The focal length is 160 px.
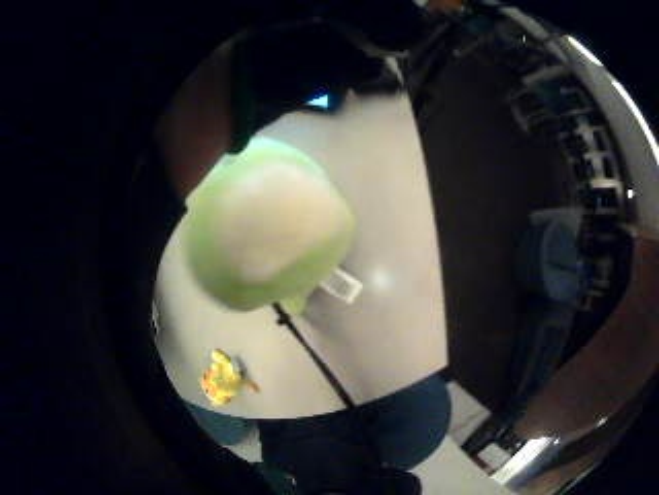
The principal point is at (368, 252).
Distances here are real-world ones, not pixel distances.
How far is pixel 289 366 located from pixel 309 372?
2.9 centimetres

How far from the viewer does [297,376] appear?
0.16m

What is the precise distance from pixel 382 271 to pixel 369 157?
14.2cm

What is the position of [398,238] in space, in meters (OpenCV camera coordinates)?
(0.037, -0.018, 0.190)

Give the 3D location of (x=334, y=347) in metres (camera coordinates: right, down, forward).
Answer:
(-0.043, 0.119, 0.175)

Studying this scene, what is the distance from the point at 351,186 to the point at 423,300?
17.5 cm

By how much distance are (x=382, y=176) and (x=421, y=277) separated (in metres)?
0.14

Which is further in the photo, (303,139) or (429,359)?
(429,359)

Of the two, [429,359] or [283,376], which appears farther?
[429,359]

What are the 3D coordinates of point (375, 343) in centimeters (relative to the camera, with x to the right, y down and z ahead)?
(1.0, 12.0, 18.8)

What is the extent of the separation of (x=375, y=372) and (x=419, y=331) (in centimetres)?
8.9

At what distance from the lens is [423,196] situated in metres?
0.20

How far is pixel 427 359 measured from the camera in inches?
8.52

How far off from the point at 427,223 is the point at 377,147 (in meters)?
0.12

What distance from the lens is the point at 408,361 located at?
0.21 m

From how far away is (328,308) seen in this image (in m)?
0.17

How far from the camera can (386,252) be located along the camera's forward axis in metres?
0.19

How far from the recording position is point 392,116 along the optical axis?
0.594 feet

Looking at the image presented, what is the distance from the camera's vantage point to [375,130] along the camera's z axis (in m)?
0.18

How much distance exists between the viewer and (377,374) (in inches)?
7.60
